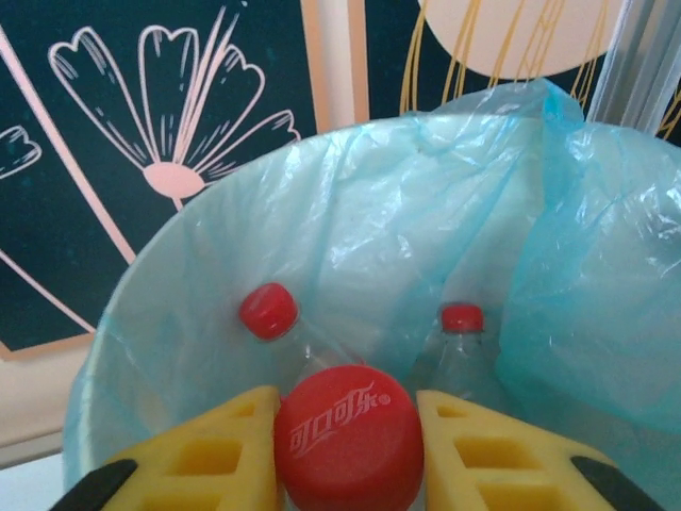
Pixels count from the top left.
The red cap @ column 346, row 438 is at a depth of 7.5 cm.
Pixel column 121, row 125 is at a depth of 28.7 cm.
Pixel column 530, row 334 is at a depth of 23.9 cm.
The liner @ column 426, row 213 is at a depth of 25.5 cm.
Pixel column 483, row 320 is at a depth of 29.3 cm.
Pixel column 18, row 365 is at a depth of 39.2 cm.
